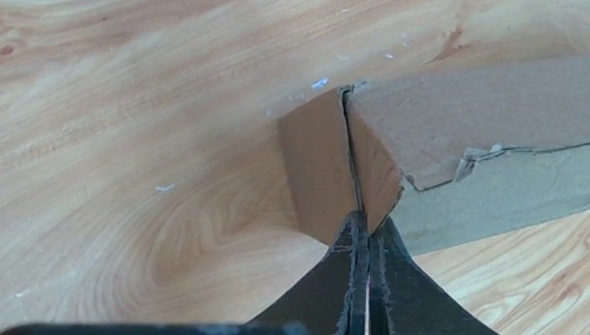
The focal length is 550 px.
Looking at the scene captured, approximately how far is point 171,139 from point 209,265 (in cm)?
5.2

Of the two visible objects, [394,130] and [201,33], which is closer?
[394,130]

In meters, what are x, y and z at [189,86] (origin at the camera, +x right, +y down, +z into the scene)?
(-0.042, -0.033, 0.228)

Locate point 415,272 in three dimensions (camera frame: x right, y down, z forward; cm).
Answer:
(2.3, 2.0, 10.0)

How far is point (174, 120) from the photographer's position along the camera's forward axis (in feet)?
0.74

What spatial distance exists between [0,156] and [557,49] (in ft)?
0.87

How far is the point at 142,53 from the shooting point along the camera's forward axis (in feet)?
0.74

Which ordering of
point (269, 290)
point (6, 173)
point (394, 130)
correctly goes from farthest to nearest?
1. point (269, 290)
2. point (6, 173)
3. point (394, 130)

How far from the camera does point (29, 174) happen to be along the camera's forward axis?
0.21 meters

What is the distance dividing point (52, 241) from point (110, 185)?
28mm

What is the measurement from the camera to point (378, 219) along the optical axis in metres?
0.13

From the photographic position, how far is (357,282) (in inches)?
3.78

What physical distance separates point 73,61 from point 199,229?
8.0cm

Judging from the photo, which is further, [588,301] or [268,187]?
[588,301]

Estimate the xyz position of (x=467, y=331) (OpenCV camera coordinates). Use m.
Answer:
(0.024, 0.023, 0.073)

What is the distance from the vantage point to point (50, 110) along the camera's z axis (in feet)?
0.70

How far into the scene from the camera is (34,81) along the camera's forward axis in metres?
0.21

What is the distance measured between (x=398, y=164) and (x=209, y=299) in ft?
0.42

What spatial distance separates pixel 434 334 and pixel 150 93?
0.18 metres

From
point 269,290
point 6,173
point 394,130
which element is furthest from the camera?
point 269,290

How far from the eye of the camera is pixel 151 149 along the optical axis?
0.22 m

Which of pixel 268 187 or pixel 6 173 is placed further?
pixel 268 187

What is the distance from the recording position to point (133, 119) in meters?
0.22
